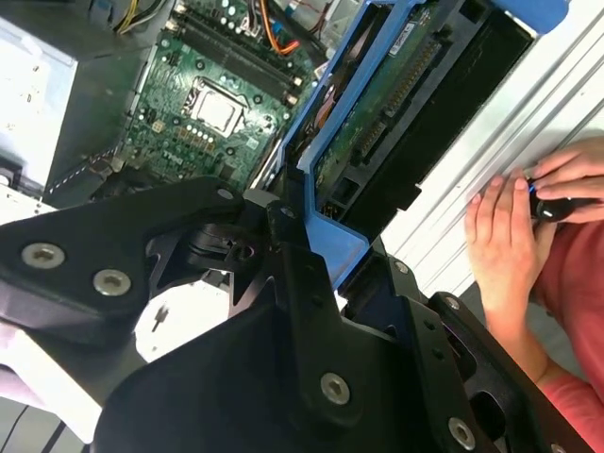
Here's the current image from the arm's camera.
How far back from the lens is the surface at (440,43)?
11.1 cm.
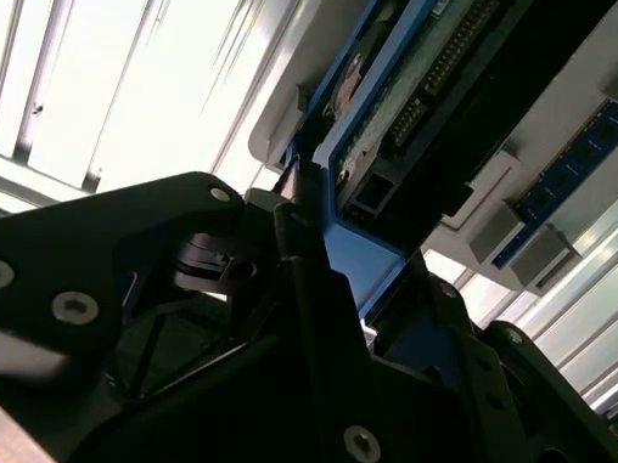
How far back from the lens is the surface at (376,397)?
7.4 cm.
